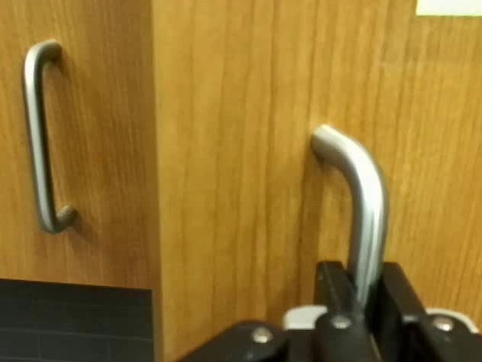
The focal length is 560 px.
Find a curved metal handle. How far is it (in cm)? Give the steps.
Location: (335, 147)
Edge pixels: (337, 130), (380, 275)
Size in pixels = √((380 - 337)² + (275 - 130)²) = 151 px
True size ≈ 4.5 cm
Distance from the camera = focal length × true size / size in pixels = 560 × 4.5 / 151 = 16.7 cm
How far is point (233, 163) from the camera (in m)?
0.18
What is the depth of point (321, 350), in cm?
11.4
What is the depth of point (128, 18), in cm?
27.9
